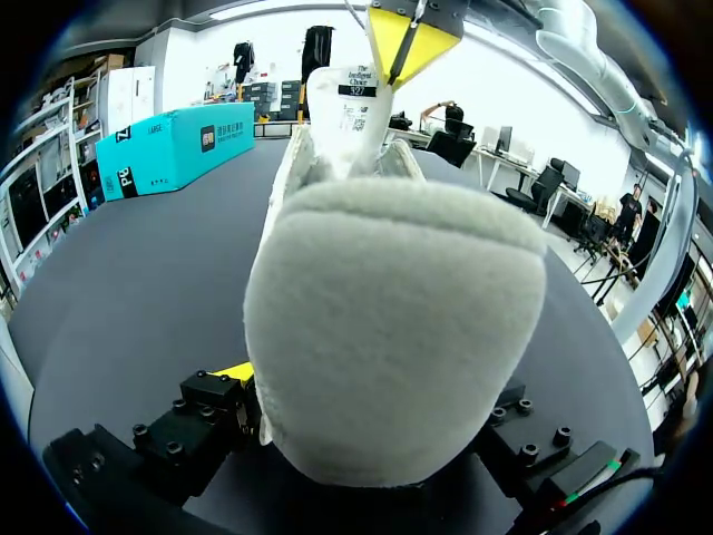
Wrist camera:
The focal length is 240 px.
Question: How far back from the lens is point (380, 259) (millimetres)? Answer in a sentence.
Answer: From where the picture was taken, point (380, 259) is about 41 mm away.

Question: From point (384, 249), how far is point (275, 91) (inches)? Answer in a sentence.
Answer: The vector from point (384, 249) to point (275, 91) has a length of 120.3 in.

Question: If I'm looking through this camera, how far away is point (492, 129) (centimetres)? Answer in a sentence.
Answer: Point (492, 129) is at a depth of 245.9 cm.

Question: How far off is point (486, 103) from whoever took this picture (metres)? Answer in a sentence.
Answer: The camera is separated from point (486, 103) by 2.223 m.

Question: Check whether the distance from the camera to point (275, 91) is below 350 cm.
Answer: yep

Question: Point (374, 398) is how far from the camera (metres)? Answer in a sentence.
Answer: The camera is separated from point (374, 398) by 0.045 m.

